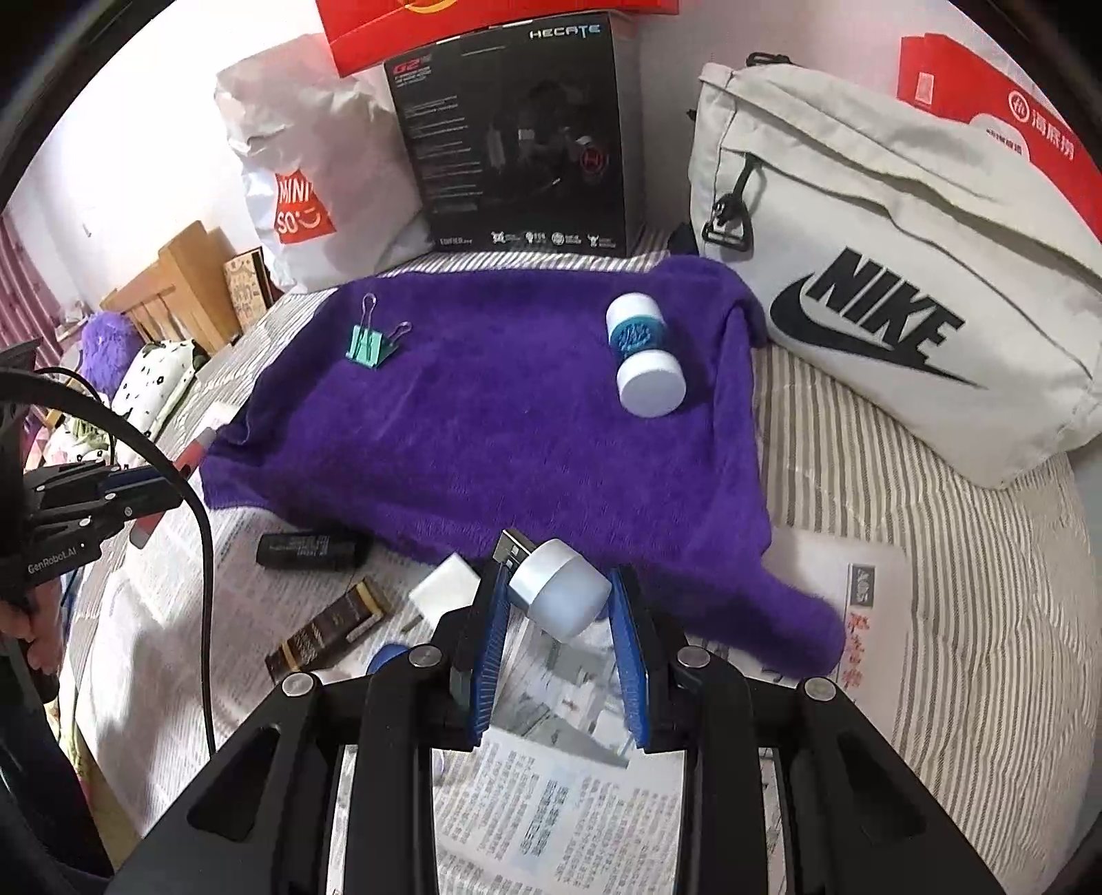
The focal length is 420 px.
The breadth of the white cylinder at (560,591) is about 2.5 cm.
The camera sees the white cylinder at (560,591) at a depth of 10.7 cm.
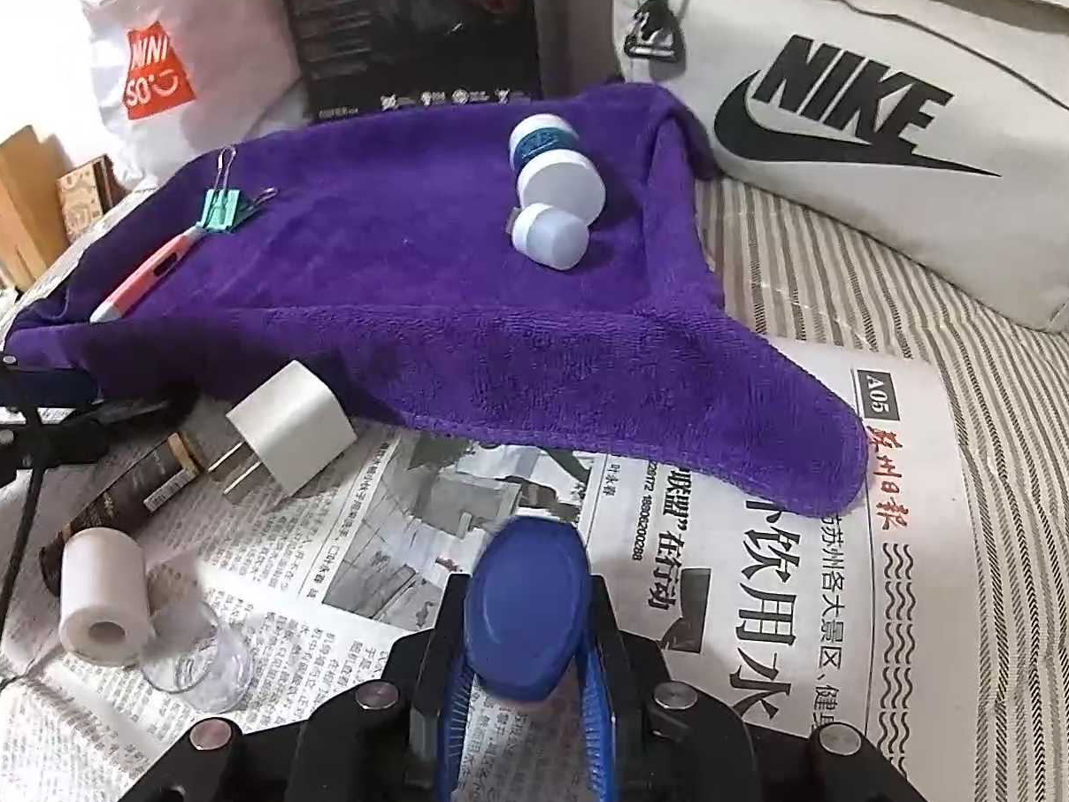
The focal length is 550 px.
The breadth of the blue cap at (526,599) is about 2.2 cm.
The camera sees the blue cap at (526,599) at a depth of 9.5 cm.
